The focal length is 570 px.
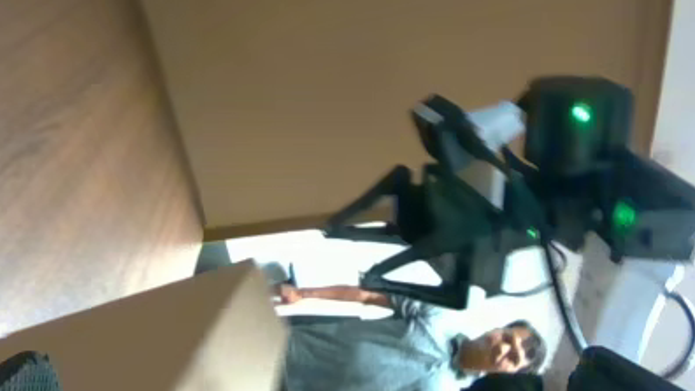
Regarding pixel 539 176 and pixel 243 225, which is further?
pixel 243 225

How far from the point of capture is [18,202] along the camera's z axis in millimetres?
460

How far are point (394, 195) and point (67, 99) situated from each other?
358 mm

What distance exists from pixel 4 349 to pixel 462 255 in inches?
10.42

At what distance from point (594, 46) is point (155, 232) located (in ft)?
2.376

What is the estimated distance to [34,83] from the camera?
1.651 ft

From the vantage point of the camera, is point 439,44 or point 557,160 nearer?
point 557,160

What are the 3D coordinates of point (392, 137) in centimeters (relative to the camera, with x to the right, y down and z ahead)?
(7.5, -10.0, 98.1)

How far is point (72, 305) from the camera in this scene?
20.71 inches

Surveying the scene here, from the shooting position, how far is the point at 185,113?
95.0 centimetres

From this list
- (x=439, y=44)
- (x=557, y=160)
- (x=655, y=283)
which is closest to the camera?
(x=557, y=160)

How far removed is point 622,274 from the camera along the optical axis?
0.456m

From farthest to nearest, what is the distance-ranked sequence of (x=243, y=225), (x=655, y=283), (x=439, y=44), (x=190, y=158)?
(x=243, y=225)
(x=190, y=158)
(x=439, y=44)
(x=655, y=283)

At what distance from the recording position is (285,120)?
965mm

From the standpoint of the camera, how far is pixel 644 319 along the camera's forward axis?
1.566ft

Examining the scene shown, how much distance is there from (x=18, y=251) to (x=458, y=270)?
349mm

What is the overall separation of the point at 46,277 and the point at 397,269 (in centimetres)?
31.5

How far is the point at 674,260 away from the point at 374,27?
57.9cm

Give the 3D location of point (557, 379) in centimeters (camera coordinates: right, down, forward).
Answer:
(18.8, 16.5, 52.6)

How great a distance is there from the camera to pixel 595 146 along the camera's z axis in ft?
1.376

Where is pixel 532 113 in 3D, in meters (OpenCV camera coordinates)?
(0.135, -0.061, 0.422)

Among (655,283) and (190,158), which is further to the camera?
(190,158)

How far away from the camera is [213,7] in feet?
2.840
